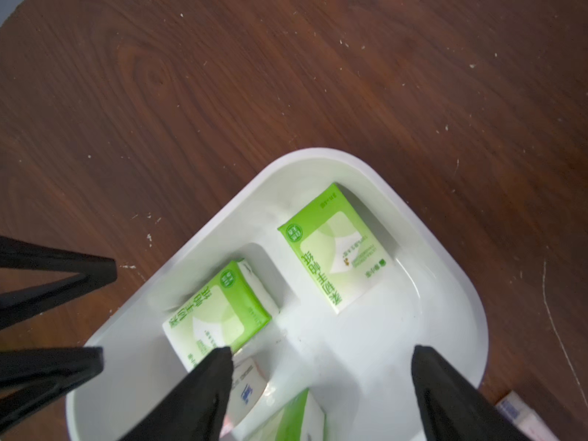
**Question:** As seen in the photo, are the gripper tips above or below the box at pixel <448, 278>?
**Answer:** Below

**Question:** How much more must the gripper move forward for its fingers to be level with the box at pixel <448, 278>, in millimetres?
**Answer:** ~52 millimetres

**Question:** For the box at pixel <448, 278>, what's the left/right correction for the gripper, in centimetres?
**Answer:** Right by 7.4 centimetres

